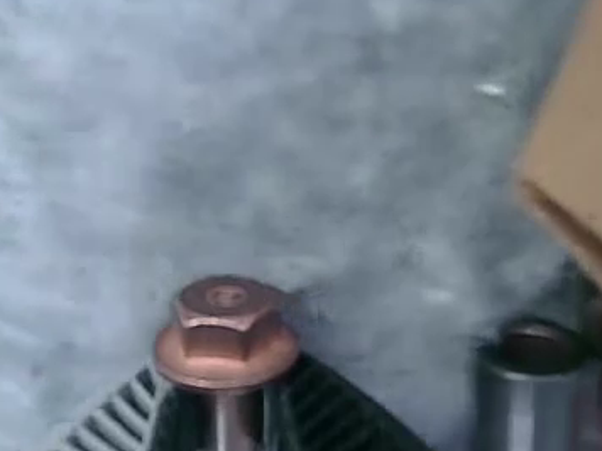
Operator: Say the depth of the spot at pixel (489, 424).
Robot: 0.122 m
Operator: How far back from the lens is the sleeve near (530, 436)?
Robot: 0.120 m
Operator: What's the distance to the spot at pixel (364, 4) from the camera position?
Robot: 0.112 m
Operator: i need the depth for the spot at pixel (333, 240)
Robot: 0.120 m
